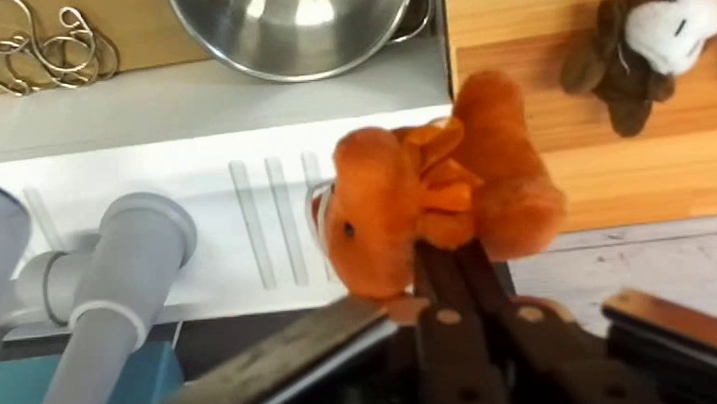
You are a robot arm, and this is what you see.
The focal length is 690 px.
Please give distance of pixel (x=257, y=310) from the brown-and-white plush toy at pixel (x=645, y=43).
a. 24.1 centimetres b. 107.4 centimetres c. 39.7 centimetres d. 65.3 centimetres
a
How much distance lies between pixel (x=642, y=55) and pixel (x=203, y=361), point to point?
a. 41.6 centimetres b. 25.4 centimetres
b
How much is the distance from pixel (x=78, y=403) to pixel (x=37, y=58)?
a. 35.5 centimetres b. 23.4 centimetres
b
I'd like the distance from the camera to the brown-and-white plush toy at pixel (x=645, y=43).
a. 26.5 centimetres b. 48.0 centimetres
a
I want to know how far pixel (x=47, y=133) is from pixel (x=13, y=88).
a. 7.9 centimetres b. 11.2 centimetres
a
